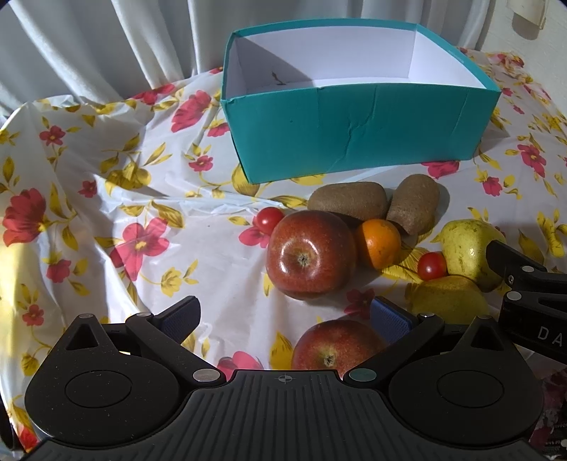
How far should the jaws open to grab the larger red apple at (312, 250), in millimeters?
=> Approx. 64 mm
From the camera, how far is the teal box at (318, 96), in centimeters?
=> Approx. 18.9 cm
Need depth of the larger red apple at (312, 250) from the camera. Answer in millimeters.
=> Approx. 177 mm
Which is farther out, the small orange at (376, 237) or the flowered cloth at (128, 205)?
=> The flowered cloth
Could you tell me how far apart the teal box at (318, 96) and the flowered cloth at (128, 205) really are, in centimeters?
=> Approx. 23.2 cm
